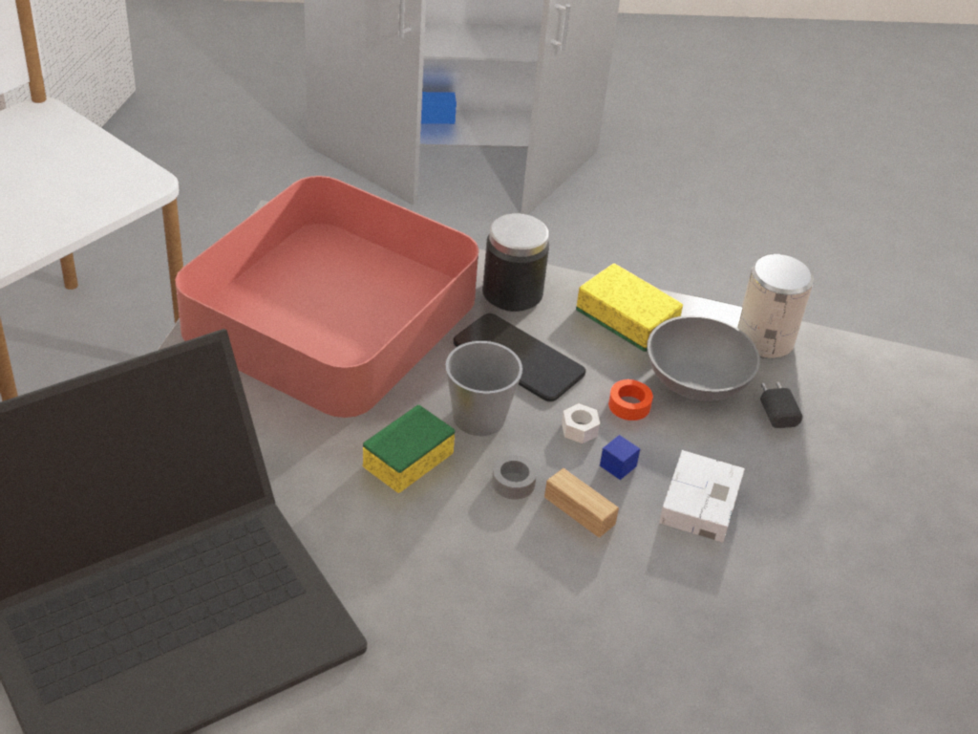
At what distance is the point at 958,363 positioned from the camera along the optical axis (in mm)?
1702

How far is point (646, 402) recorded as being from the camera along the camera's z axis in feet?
5.190

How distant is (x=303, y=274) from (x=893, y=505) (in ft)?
2.515

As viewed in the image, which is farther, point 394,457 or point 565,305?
point 565,305

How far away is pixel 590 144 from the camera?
11.139ft

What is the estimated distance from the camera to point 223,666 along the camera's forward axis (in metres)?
1.286

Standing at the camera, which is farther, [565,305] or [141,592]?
[565,305]

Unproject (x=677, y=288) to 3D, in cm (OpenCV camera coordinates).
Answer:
(42.4, -17.7, 307.4)

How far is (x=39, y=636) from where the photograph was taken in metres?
1.296

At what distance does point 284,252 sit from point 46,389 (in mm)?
512

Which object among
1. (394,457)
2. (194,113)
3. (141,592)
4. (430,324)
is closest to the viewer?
(141,592)

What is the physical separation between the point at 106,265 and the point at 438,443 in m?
1.723

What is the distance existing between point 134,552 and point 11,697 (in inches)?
7.38

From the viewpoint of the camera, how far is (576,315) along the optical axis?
1.718 meters

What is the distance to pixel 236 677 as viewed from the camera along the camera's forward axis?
50.32 inches

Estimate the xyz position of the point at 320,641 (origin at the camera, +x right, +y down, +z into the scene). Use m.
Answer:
(-0.162, 0.264, 1.314)

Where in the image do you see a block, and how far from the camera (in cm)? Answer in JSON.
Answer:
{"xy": [581, 503], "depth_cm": 144.7}

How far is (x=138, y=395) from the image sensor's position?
1352 millimetres

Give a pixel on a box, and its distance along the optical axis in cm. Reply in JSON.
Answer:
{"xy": [701, 496], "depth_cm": 146.9}
